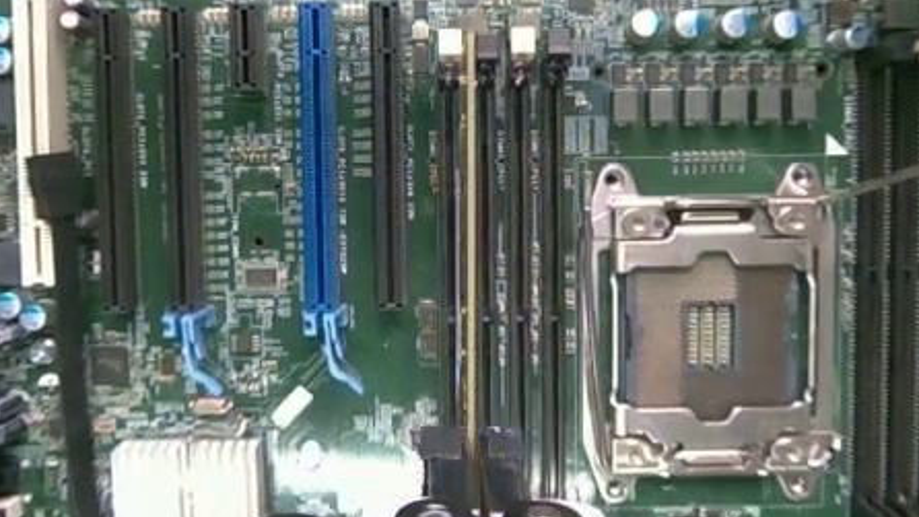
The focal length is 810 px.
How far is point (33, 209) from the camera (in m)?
0.23
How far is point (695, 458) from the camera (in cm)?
24.3
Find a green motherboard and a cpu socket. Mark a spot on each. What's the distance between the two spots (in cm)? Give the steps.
Green motherboard: pixel (363, 91), depth: about 24.4 cm
Cpu socket: pixel (707, 289), depth: about 24.2 cm
Offset in the image plane: about 11.9 cm
Depth offset = 24.4 - 24.2 = 0.2 cm
Total distance = sqrt(offset in the image plane^2 + depth offset^2) = sqrt(11.9^2 + 0.2^2) = 11.9 cm
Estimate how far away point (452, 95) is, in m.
0.24
